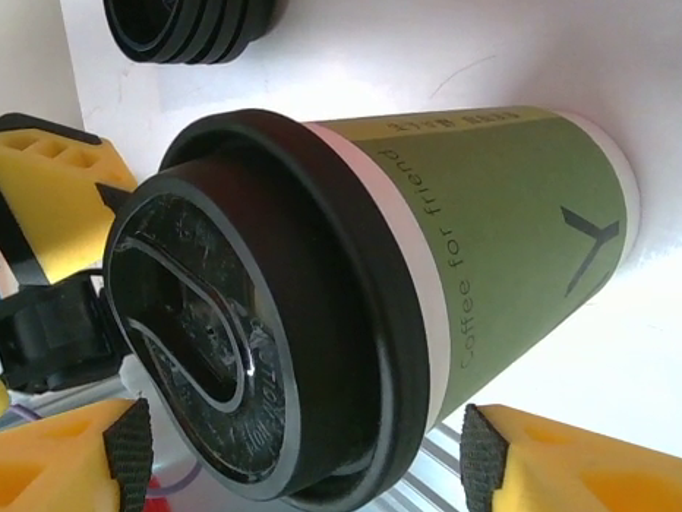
- Looking at this photo, what's the depth of the spot at (100, 31)?
- around 19.6 inches
- How far does the camera sit from the spot at (299, 462)?
- around 4.1 inches
- Estimate depth: the spot at (589, 334).
- around 7.7 inches
- Along the viewing direction, how far away is the spot at (264, 236)?
- around 3.9 inches
- The spot at (488, 388) or the spot at (631, 271): which one is nearer the camera?
- the spot at (631, 271)
- Can you tell if the spot at (179, 148) is more than 8.4 inches away from the camera?
- no
